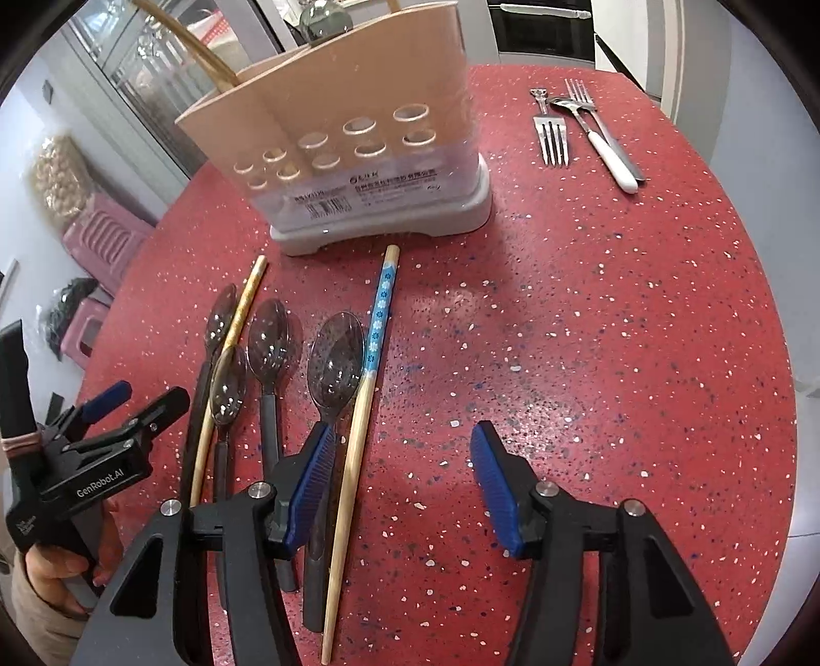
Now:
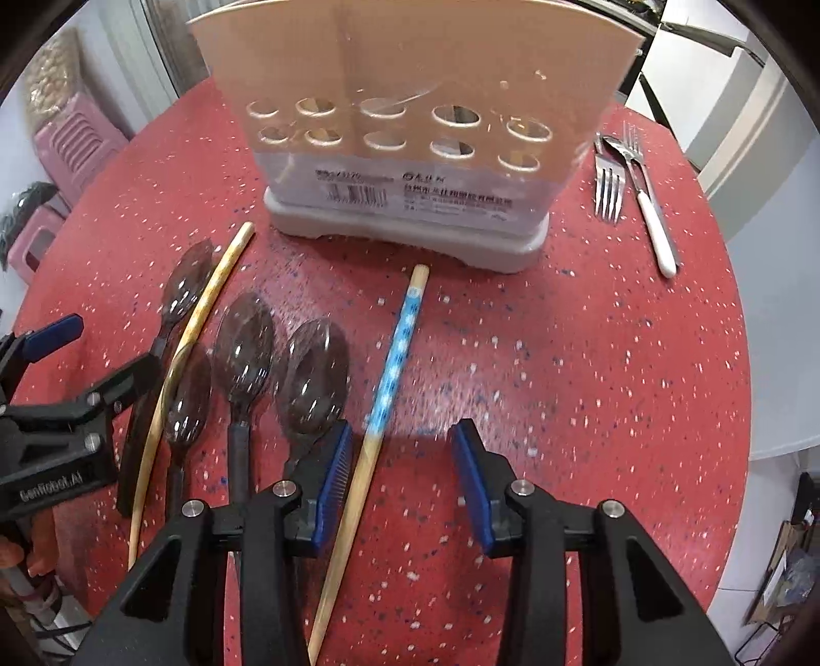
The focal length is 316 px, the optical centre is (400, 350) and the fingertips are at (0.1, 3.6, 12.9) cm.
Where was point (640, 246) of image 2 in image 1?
[597, 176]
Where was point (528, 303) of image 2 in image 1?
[489, 250]
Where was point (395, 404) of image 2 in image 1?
[384, 349]
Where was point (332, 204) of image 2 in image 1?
[316, 220]
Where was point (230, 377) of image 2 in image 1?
[259, 362]
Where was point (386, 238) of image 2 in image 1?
[363, 234]
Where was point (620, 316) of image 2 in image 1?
[585, 237]
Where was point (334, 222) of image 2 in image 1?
[323, 233]
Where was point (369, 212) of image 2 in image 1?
[343, 218]
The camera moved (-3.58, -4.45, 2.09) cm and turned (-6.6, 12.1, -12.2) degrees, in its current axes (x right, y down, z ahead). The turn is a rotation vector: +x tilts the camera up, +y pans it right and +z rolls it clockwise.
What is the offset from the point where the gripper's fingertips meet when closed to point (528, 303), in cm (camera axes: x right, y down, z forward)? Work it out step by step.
Match in image 1: (489, 250)
Lens distortion: small
With the camera's turn undone = (489, 250) rotated by (6.6, -12.1, 12.2) degrees = (445, 228)
Parallax in x = 445 − 528 = -83 px
Pixels from centre = 445 − 400 = 45 px
Depth = (focal length × move right − pixels from centre × move ahead) ÷ parallax = (316 × (-3.58) − 45 × 2.09) ÷ (-83) = (-1131.28 − 94.05) ÷ (-83) = -1225.33 ÷ (-83) = 14.8 cm
Right of the camera ≈ 6.3 cm
Down from the camera ≈ -2.3 cm
From the fingertips = (right, down, depth) − fingertips = (6.3, -2.3, 14.8) − (0.1, 3.6, 12.9) = (6.2, -5.9, 1.9) cm
Would the fingertips close on that exact spot? no
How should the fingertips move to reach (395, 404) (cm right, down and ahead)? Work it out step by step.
Match in image 1: (384, 349)
Lens distortion: small
With the camera's turn undone = (384, 349) rotated by (6.6, -12.1, 12.2) degrees = (320, 301)
Parallax in y = 301 − 404 = -103 px
Pixels from centre = 301 − 350 = -49 px
Depth = (focal length × move down − pixels from centre × move ahead) ÷ parallax = (316 × (-4.45) − (-49) × 2.09) ÷ (-103) = (-1406.2 − (-102.41)) ÷ (-103) = -1303.79 ÷ (-103) = 12.7 cm
Right of the camera = (x − centre x) × depth ÷ focal length = (395 − 400) × 12.7 ÷ 316 = -0.2 cm
Down from the camera = (y − centre y) × depth ÷ focal length = (404 − 350) × 12.7 ÷ 316 = 2.2 cm
From the fingertips = (right, down, depth) − fingertips = (-0.2, 2.2, 12.7) − (0.1, 3.6, 12.9) = (-0.3, -1.4, -0.2) cm
Would the fingertips close on that exact spot? maybe
